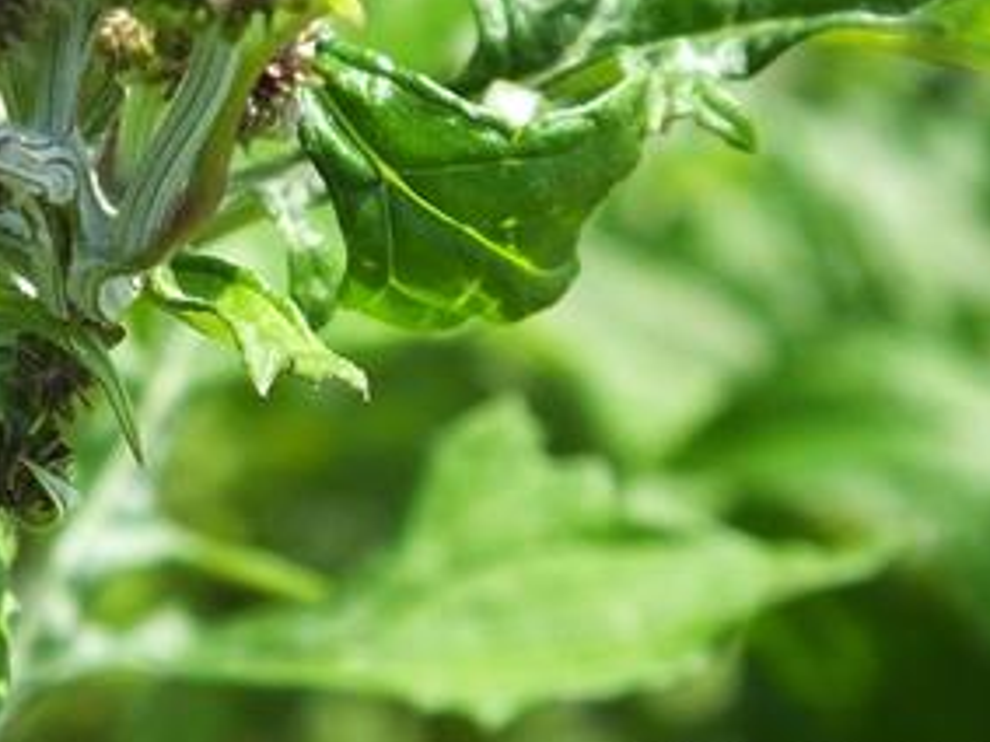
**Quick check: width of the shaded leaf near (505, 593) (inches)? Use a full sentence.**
The estimated width of the shaded leaf near (505, 593) is 0.9 in.

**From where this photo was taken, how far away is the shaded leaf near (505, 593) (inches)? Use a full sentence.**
The camera sees the shaded leaf near (505, 593) at a depth of 14.6 in.

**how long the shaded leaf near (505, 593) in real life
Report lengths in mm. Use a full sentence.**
The maximum extent of the shaded leaf near (505, 593) is roughly 59 mm.

